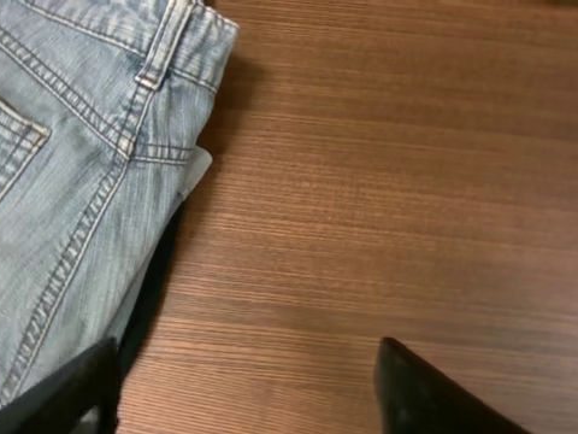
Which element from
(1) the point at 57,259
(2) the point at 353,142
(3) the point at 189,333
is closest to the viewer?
(1) the point at 57,259

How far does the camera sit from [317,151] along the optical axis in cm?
26.5

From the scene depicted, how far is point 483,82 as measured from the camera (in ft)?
0.913

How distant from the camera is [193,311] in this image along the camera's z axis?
0.246 m

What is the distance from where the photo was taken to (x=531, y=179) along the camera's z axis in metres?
0.270

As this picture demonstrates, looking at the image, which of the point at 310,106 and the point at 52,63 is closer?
the point at 52,63

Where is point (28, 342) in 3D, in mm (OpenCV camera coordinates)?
(-134, 65, 187)

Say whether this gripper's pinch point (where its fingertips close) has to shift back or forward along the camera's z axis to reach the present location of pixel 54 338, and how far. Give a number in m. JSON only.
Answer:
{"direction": "forward", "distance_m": 0.096}

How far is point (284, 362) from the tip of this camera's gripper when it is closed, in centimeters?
16.0

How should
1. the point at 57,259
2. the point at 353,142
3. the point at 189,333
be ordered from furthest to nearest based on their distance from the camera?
the point at 353,142
the point at 189,333
the point at 57,259

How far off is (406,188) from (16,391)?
0.253 meters

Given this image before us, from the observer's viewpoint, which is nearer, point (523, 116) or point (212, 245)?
point (212, 245)

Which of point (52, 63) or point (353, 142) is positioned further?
point (353, 142)

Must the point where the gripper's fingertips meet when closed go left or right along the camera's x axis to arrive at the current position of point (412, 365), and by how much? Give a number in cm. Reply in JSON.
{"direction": "right", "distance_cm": 3.4}

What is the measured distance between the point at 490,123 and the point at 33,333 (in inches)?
12.02

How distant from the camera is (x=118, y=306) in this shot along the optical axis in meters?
0.206

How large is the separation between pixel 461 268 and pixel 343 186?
9.1cm

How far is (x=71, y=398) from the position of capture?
0.066m

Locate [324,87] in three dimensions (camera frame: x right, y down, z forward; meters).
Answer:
(0.024, -0.089, 0.272)

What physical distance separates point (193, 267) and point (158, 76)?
11.8 cm

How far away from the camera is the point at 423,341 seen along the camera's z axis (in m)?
0.251

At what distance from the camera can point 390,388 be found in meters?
0.088

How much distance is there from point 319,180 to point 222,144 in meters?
0.070

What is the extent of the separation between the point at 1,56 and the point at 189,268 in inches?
6.46

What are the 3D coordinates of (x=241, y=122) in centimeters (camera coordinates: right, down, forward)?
(-3.3, -6.4, 26.5)

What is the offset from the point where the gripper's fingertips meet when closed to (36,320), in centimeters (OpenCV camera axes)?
(-12.0, 1.9, 9.4)

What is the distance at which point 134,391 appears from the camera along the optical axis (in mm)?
237
